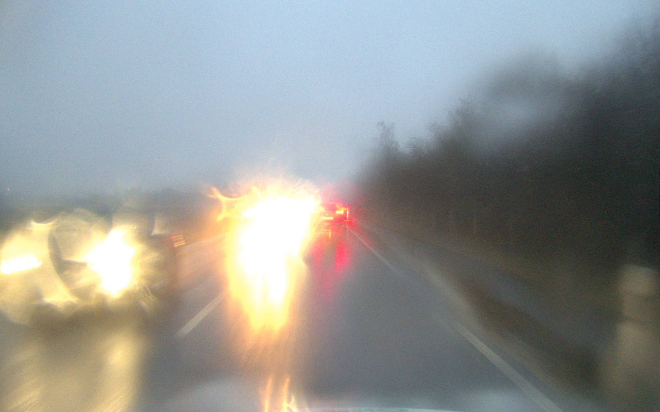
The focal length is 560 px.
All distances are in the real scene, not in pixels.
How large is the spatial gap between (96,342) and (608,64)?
14927 mm

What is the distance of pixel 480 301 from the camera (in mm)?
9190

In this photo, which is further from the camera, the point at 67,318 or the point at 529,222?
the point at 529,222

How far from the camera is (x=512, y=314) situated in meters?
8.07

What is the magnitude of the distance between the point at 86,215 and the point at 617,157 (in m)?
11.7

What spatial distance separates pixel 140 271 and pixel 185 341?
2874 mm

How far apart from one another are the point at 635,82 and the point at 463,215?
16.9 meters

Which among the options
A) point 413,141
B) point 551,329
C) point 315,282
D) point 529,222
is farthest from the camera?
point 413,141

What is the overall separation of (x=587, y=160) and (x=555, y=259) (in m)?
3.99

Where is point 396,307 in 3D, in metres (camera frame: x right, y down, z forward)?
(0.94, 1.53, 8.52)

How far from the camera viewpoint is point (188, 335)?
6.54 m

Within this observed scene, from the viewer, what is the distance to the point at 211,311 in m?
7.95

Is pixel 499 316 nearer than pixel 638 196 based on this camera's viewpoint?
Yes

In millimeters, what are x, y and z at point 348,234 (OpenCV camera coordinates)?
(590, 1360, 24877)

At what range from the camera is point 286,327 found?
708 cm

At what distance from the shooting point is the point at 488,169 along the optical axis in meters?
26.5

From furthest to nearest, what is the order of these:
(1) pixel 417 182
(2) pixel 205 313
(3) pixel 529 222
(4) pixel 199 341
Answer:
(1) pixel 417 182 → (3) pixel 529 222 → (2) pixel 205 313 → (4) pixel 199 341

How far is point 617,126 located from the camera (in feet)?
47.9

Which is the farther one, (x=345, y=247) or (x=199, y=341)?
(x=345, y=247)

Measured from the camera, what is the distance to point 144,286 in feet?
29.4

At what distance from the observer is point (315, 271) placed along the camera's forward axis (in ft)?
80.9

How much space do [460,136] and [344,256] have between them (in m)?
11.3

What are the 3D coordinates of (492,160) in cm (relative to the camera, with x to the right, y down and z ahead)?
(774, -199, 2744)
